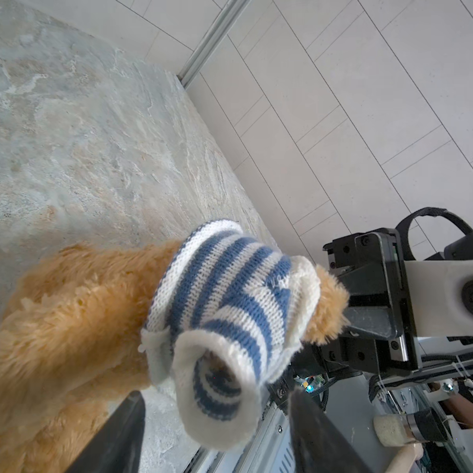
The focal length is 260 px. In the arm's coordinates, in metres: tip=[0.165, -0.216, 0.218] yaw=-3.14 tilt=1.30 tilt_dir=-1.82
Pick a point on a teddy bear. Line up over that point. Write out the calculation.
Teddy bear: at (94, 334)
Spot straight below the gripper: (182, 415)
Offset right in the picture ≈ -0.032 m
Offset up in the picture ≈ 0.032 m
Picture right, in the arm's axes = (cos(yaw), sin(yaw)) = (cos(-3.14), sin(-3.14)) = (-1.000, -0.002)
Picture up, in the arm's axes = (-sin(yaw), cos(yaw)) = (0.002, -1.000)
Move = offset right × picture right + offset up × picture up = -0.032 × (-1.000, -0.002) + 0.032 × (0.002, -1.000) = (0.032, -0.032) m
Target = tip + move = (0.165, -0.216) + (0.032, -0.032) = (0.197, -0.248) m
Distance to move = √(0.032² + (-0.032)²) = 0.045 m
Already lined up (within 0.02 m)? 0.045 ≥ 0.02, so no
